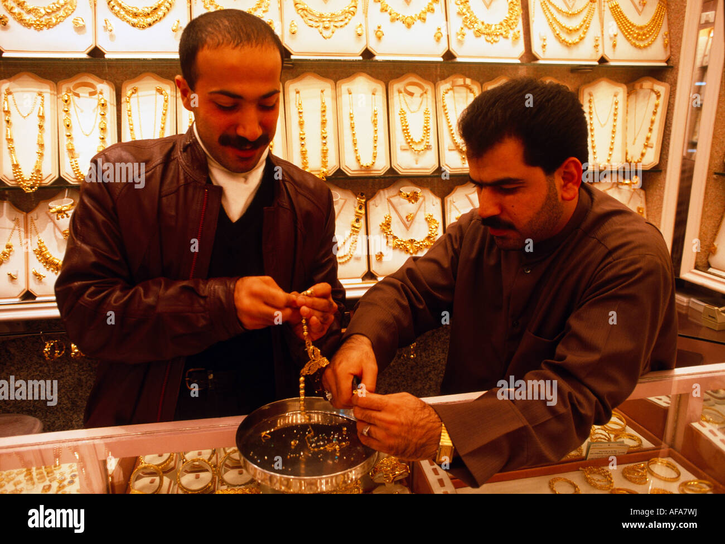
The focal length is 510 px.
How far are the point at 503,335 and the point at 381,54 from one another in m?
1.64

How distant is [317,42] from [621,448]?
215cm

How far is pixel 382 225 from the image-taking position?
2.68 meters

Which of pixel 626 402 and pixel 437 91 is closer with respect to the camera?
pixel 626 402

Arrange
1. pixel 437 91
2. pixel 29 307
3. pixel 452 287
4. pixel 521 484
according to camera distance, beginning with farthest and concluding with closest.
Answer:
pixel 437 91 → pixel 29 307 → pixel 452 287 → pixel 521 484

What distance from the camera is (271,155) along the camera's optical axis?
5.68 ft

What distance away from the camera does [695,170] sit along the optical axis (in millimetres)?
2711

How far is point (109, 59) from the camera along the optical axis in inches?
90.7

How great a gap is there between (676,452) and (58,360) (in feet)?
8.57

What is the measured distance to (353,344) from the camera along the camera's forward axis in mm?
1452

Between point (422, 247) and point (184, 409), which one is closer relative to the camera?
point (184, 409)

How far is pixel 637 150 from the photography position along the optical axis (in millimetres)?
2896

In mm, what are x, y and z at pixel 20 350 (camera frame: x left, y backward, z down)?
(1638, -2432, 378)

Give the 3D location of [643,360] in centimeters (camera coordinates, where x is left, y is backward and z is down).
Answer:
(-73, -132, 23)

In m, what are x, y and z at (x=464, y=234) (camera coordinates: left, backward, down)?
(-0.36, -1.77, -0.13)

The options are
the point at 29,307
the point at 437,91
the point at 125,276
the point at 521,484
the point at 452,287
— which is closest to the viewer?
the point at 521,484

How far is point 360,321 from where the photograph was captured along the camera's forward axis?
154 centimetres

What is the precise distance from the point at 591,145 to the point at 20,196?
2.95m

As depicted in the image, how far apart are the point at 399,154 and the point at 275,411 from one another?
173 cm

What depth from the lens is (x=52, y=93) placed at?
2.33m

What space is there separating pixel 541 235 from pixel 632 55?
2.00m

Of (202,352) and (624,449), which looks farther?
(202,352)

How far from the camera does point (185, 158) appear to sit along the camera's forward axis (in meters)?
1.53
